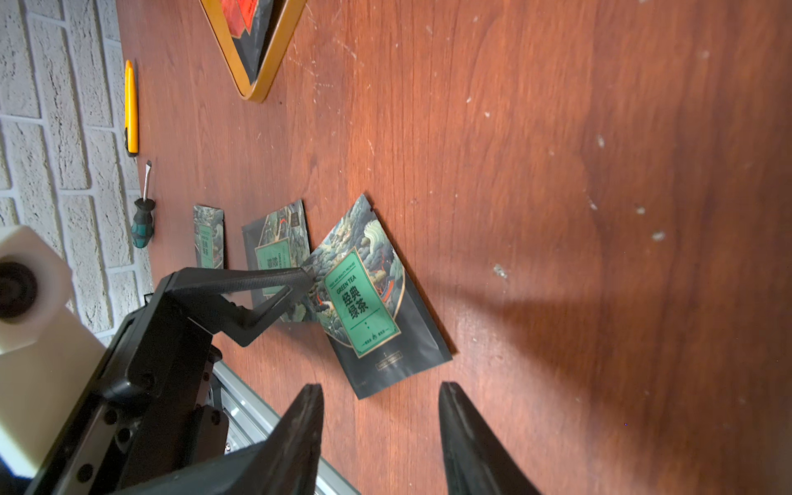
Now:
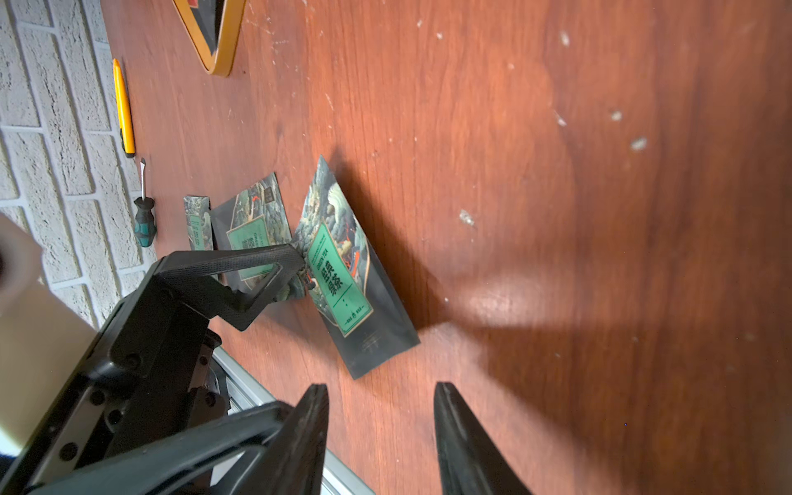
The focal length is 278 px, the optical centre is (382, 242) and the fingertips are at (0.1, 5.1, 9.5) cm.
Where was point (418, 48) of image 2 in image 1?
[466, 120]
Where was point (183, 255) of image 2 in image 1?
[195, 273]
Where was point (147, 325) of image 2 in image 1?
[160, 343]
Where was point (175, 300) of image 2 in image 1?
[183, 316]
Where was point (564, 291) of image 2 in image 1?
[587, 348]
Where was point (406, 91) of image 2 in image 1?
[450, 153]
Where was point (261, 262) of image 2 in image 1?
[272, 284]
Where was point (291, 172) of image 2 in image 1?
[322, 202]
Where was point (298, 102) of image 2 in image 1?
[338, 141]
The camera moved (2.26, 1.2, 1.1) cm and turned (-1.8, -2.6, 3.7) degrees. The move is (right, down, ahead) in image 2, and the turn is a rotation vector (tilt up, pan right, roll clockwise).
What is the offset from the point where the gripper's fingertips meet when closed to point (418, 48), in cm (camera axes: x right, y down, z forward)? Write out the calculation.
Match in image 1: (466, 120)
Lens distortion: small
Corrected for the turn = (466, 120) rotated by (1.8, 2.6, -3.7) degrees = (473, 102)
Disparity in x = 473 − 418 = 55 px
Pixels from centre = 473 − 382 = 91 px
Depth = (focal length × move right − pixels from centre × move ahead) / disparity = (278 × 2.26 − 91 × 1.1) / 55 = (628.28 − 100.1) / 55 = 528.18 / 55 = 9.6 cm
Right of the camera ≈ 1.3 cm
Down from the camera ≈ -6.3 cm
From the fingertips = (right, down, depth) − fingertips = (1.3, -6.3, 9.6) − (0.1, 5.1, 9.5) = (1.2, -11.4, 0.1) cm
Between the fingers? no
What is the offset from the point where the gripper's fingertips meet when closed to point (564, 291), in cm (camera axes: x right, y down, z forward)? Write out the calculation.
Match in image 1: (587, 348)
Lens distortion: small
Corrected for the turn = (587, 348) rotated by (1.8, 2.6, -3.7) degrees = (611, 328)
Disparity in x = 611 − 564 = 47 px
Pixels from centre = 611 − 382 = 229 px
Depth = (focal length × move right − pixels from centre × move ahead) / disparity = (278 × 2.26 − 229 × 1.1) / 47 = (628.28 − 251.9) / 47 = 376.38 / 47 = 8.0 cm
Right of the camera = (x − centre x) × depth / focal length = (564 − 382) × 8.0 / 278 = 5.2 cm
Down from the camera = (y − centre y) × depth / focal length = (291 − 242) × 8.0 / 278 = 1.4 cm
From the fingertips = (right, down, depth) − fingertips = (5.2, 1.4, 8.0) − (0.1, 5.1, 9.5) = (5.1, -3.7, -1.5) cm
Between the fingers? no
